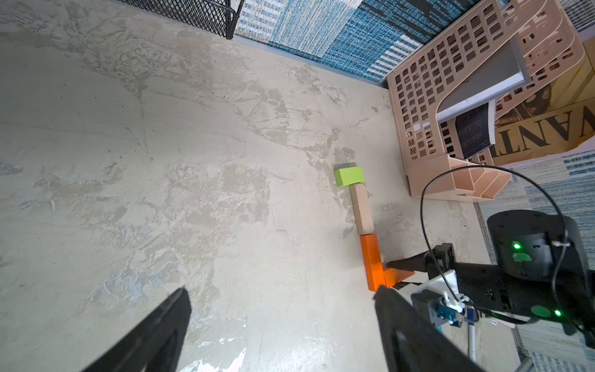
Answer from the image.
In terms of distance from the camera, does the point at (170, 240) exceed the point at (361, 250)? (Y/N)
N
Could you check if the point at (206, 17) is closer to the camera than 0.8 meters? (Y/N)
Y
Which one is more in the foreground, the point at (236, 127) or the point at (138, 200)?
the point at (138, 200)
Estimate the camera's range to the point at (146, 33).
0.293 meters
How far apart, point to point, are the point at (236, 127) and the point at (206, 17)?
0.170 meters
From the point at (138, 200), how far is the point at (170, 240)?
0.056 meters
